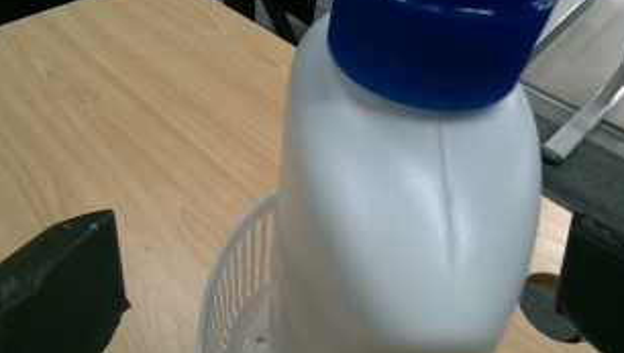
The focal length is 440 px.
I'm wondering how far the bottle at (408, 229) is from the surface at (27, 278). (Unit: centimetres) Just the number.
5.7
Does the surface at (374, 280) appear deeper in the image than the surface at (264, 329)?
No
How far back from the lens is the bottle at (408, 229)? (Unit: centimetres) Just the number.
7.1
